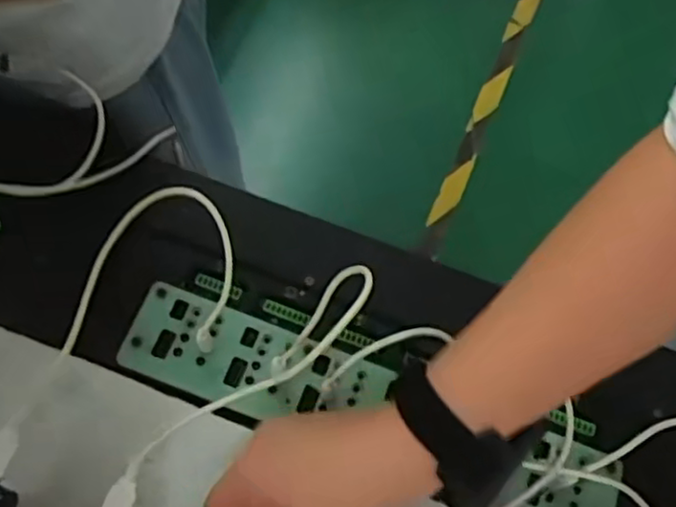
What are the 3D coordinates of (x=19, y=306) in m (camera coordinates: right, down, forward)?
(-0.203, 0.034, 0.450)

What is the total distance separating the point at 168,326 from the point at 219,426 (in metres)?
0.076

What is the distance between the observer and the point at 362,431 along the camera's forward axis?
13.64 inches

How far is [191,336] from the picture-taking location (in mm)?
458

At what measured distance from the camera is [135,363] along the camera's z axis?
0.449 meters

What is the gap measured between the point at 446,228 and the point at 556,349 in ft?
3.391

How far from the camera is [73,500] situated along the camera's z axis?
1.346 ft

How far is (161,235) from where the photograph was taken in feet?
1.572

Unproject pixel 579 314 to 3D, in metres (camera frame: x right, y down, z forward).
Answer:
(0.108, 0.027, 0.310)

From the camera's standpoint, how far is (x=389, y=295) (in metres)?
0.468

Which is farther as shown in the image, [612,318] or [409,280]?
[409,280]

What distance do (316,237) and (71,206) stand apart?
6.54 inches

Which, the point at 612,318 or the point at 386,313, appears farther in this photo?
the point at 386,313

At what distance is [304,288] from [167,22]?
24.4 cm

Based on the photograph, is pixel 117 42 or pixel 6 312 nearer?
pixel 6 312

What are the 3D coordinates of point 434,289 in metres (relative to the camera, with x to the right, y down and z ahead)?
(0.065, 0.024, 0.472)

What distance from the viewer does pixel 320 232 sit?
0.484m

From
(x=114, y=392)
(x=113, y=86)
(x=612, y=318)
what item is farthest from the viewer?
(x=113, y=86)

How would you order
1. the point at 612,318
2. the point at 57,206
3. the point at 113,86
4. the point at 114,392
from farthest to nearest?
the point at 113,86 > the point at 57,206 > the point at 114,392 > the point at 612,318

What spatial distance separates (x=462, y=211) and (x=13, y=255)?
3.277 feet

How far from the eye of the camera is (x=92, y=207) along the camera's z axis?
469mm

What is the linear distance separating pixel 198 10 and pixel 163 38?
7.6cm

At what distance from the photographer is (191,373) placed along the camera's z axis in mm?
447
